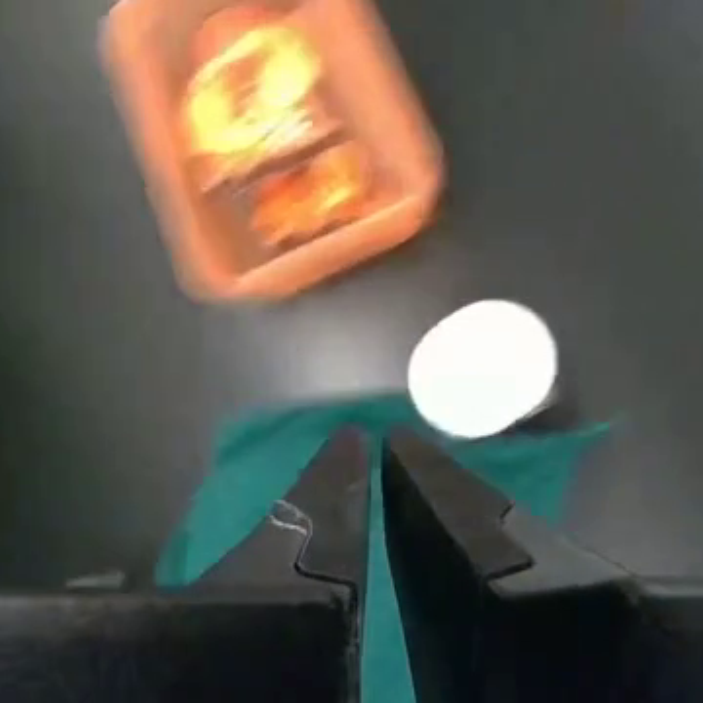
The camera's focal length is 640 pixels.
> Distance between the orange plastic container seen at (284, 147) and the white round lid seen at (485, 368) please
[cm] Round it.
Somewhere around 18 cm.
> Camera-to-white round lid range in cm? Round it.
That's 23 cm.
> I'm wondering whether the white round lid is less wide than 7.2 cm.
yes
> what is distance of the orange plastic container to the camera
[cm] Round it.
About 34 cm.
